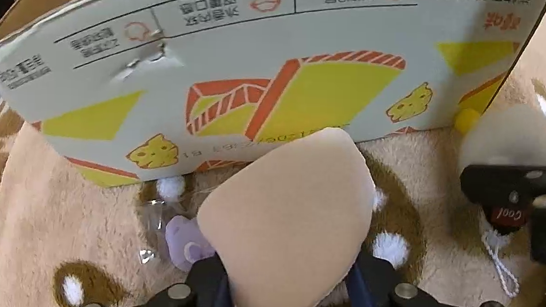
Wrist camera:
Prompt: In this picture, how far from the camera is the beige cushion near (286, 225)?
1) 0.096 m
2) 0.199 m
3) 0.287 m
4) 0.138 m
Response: 1

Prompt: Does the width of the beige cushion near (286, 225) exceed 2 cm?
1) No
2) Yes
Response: 2

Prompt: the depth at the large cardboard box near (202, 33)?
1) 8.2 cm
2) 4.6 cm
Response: 1

